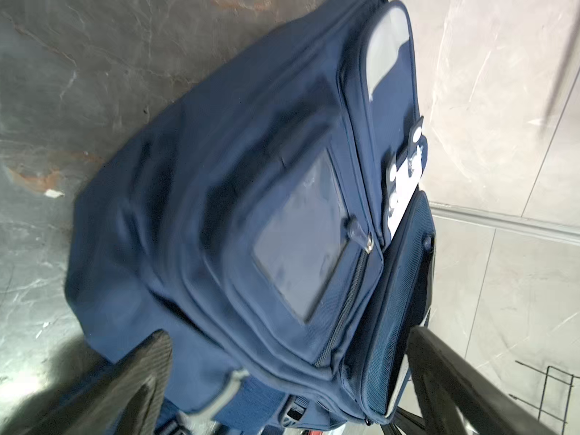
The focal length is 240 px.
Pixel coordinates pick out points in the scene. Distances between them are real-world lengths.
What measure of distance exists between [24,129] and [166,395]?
0.528 feet

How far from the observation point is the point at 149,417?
8.4 centimetres

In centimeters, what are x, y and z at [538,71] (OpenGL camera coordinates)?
(32.1, 17.6, -30.6)

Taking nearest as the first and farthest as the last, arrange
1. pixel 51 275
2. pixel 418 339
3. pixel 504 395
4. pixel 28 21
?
pixel 504 395 < pixel 418 339 < pixel 28 21 < pixel 51 275

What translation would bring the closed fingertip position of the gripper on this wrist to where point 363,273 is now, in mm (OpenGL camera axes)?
(72, -3, -143)

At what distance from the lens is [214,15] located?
178 millimetres

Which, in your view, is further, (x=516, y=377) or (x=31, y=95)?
(x=516, y=377)

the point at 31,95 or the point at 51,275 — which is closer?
the point at 31,95

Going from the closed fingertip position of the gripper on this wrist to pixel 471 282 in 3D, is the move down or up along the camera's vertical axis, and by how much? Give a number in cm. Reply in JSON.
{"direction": "down", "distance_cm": 13.2}

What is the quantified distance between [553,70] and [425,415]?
0.426m

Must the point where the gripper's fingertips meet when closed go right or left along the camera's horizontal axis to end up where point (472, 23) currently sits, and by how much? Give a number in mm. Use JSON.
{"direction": "right", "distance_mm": 217}

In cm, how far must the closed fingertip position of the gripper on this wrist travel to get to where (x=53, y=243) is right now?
14.6

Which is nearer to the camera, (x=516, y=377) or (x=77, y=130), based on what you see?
(x=77, y=130)

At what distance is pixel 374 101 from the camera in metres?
0.171

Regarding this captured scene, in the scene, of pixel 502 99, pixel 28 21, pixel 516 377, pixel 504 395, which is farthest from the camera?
pixel 516 377

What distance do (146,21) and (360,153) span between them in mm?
160

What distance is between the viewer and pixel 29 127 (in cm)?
12.3

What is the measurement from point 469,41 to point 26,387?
0.512 metres

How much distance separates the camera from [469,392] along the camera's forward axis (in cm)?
6.6

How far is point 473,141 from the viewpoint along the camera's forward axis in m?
0.479

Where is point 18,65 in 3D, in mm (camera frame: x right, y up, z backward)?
(-132, 69, -116)

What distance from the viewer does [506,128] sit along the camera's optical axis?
41.4 centimetres

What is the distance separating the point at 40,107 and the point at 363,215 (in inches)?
8.55

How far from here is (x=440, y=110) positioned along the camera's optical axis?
0.432 meters

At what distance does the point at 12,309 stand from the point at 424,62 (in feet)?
1.600

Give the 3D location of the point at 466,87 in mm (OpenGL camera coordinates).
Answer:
(273, 188, -370)

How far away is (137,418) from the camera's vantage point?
80 mm
